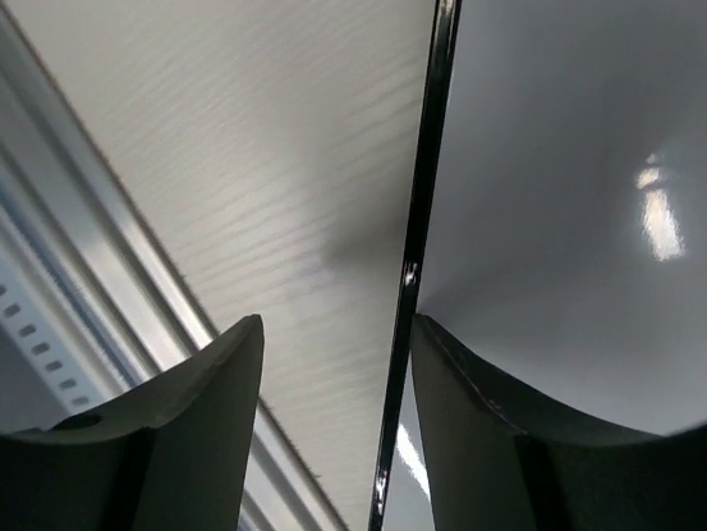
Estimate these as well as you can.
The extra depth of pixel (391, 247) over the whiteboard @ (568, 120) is 3.3 centimeters.
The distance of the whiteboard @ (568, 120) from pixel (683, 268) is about 4.6 centimeters.
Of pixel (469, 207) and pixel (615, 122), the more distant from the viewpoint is pixel (469, 207).
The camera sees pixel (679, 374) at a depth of 13.4 centimeters.
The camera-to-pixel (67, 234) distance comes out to 19.4 centimeters.
